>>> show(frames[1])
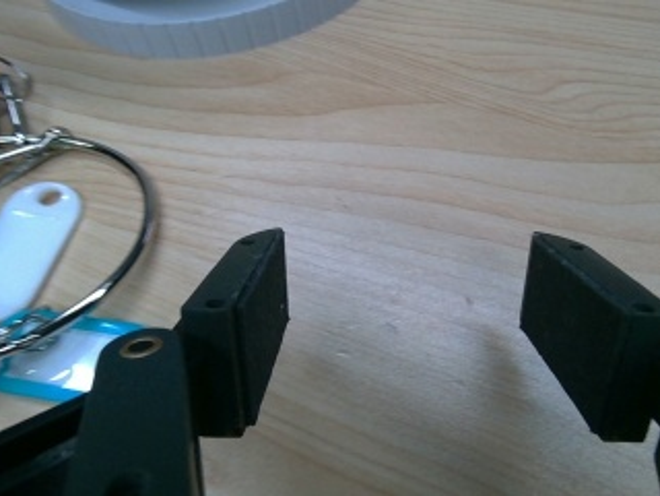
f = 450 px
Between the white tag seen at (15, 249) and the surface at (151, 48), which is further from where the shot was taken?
My answer is the surface at (151, 48).
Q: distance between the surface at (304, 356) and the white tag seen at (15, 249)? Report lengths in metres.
It's about 0.093 metres.
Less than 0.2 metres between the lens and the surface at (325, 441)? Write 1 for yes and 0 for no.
1
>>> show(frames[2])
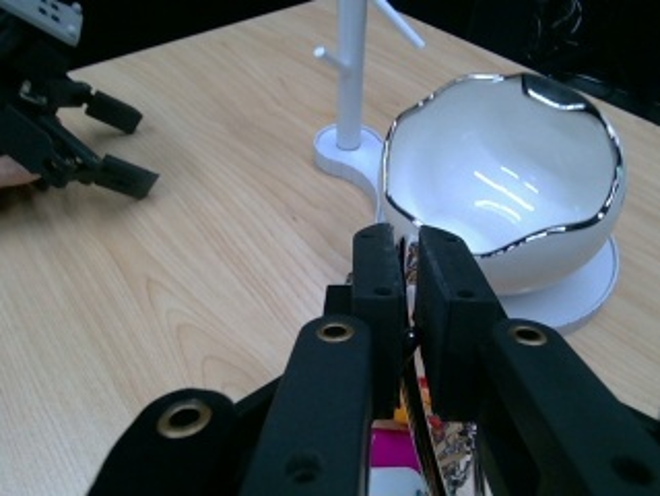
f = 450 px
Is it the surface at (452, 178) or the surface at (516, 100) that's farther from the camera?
That would be the surface at (452, 178).
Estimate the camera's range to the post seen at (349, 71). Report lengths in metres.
The camera is 0.321 metres from the post seen at (349, 71).
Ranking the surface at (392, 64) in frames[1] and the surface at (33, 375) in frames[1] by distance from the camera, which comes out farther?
The surface at (392, 64) in frames[1] is deeper.
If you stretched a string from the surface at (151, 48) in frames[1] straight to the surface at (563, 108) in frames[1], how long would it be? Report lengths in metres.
The distance is about 0.160 metres.
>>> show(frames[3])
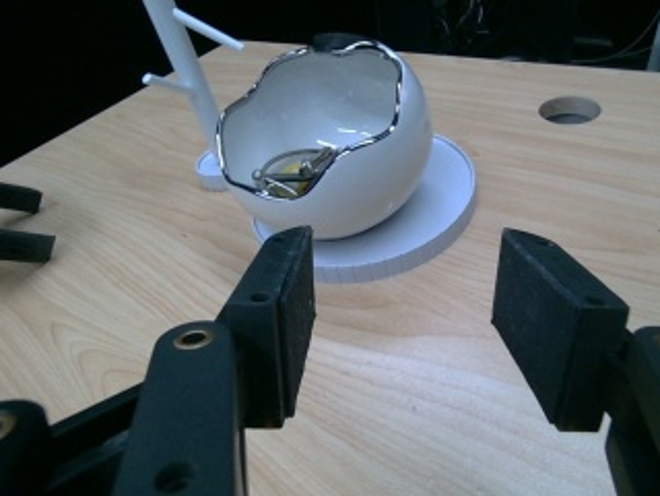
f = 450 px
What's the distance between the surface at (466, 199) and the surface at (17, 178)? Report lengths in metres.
It's about 0.491 metres.
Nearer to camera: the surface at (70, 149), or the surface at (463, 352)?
It looks like the surface at (463, 352) is nearer.
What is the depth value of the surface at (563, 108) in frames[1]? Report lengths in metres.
I'd say 0.152 metres.
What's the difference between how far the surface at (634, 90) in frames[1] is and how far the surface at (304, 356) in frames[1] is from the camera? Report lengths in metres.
Approximately 0.035 metres.
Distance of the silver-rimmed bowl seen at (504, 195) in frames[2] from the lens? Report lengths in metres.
Somewhere near 0.299 metres.
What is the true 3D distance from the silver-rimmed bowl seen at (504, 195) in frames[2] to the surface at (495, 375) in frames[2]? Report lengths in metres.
0.256 metres or so.
